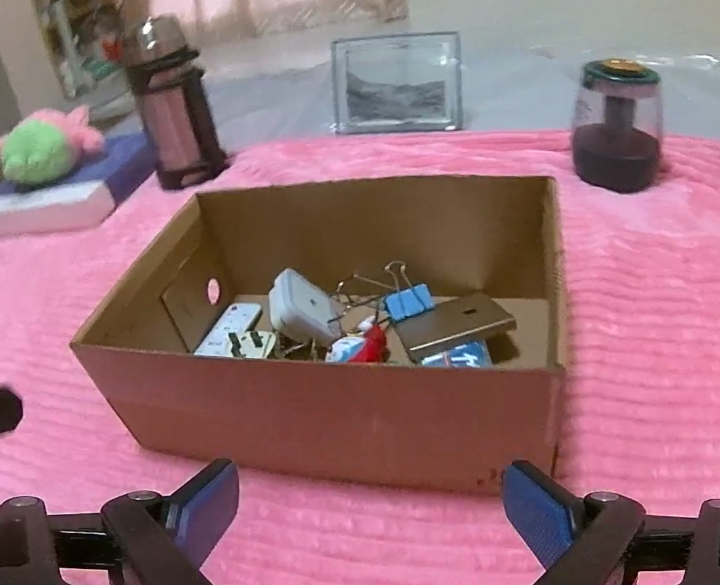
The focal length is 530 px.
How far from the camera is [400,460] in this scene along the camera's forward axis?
337 mm

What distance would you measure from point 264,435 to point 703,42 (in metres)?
1.452

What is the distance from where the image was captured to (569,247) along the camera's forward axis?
1.769ft

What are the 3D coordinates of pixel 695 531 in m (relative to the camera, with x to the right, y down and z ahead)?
(0.055, 0.038, 0.070)

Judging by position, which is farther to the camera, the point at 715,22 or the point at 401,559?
the point at 715,22

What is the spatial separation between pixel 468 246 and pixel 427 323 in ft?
0.261

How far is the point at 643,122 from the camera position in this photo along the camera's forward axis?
0.591 m

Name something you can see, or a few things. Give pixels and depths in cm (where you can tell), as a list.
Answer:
- brown cardboard box (345,411): 31.5 cm
- white adapter (301,303): 46.9 cm
- blue packet (457,357)
- tan flat case (460,317): 45.1 cm
- blue binder clip (408,303): 48.2 cm
- white remote (233,328): 51.8 cm

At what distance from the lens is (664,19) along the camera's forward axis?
3.666 feet

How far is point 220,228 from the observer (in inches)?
20.80

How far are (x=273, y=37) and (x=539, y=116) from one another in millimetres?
1578

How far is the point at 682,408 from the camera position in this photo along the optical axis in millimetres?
367

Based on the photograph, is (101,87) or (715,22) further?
(101,87)

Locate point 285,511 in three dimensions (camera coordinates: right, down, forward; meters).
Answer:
(-0.054, 0.156, 0.364)

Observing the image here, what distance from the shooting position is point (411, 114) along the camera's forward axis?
0.878 m

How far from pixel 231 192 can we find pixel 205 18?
79.95 inches

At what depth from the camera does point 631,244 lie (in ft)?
1.744

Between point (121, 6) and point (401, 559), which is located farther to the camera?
point (121, 6)
